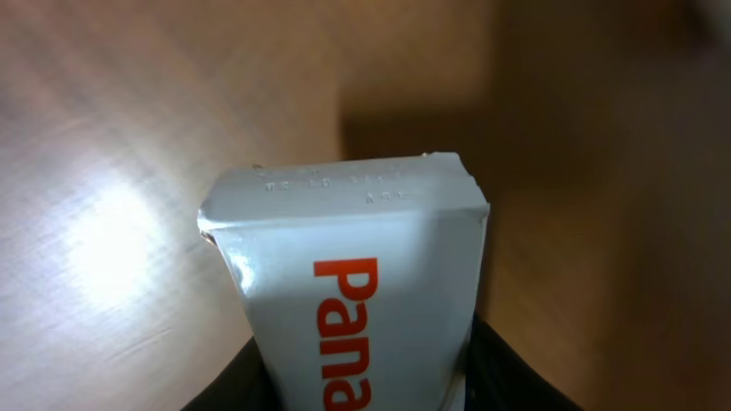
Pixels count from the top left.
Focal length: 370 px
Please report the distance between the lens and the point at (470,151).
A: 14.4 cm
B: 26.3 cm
A: 14.4 cm
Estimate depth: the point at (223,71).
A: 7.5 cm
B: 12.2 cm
B: 12.2 cm
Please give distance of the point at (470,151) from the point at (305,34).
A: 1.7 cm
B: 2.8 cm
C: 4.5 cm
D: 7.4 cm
D: 7.4 cm
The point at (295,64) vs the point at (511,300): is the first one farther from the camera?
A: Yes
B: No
B: No
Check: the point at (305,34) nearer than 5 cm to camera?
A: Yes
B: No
B: No
